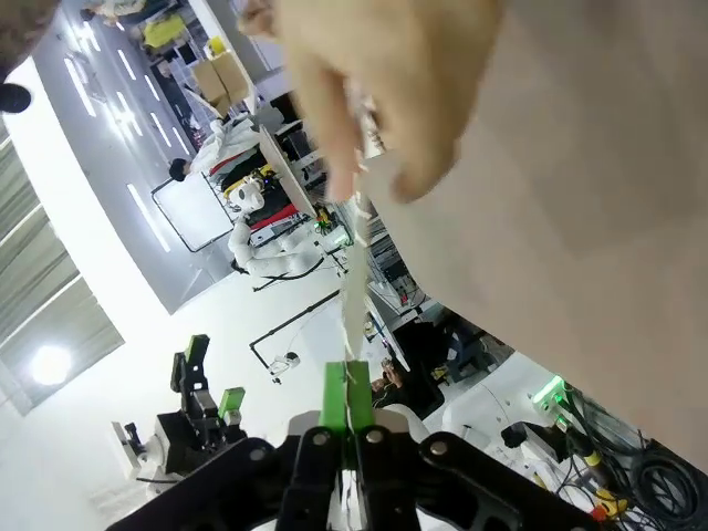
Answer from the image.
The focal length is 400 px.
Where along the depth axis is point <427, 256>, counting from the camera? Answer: 26.0 in
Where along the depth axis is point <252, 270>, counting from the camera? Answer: 93.4 in
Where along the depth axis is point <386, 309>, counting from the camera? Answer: 115.5 in
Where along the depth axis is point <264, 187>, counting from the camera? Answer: 113.8 in
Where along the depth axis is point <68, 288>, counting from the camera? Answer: 144.3 in
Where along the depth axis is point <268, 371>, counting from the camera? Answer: 129.6 in
